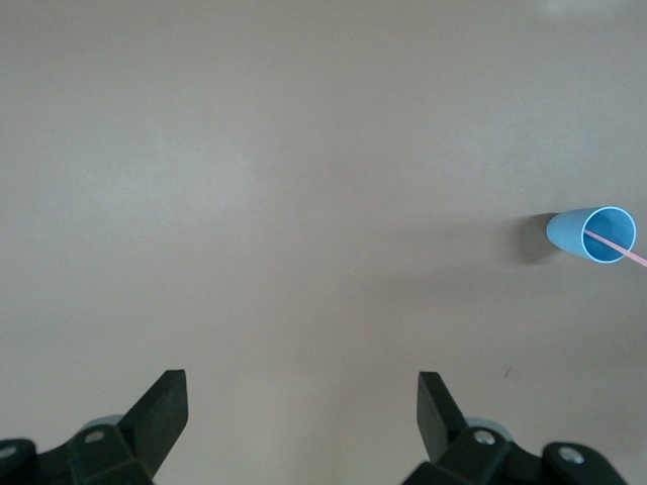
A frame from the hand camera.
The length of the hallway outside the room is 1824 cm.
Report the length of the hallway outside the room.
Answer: The hallway outside the room is 1824 cm long.
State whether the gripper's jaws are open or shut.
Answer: Open
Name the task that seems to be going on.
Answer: Possibly reaching for an item
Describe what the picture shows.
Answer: A blue cup with a thin pink stick in it stands on a plain pale surface, with two black gripper fingers at the bottom edge.
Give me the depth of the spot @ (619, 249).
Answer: ~51.8cm
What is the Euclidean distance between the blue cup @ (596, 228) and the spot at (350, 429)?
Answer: ~50.6cm
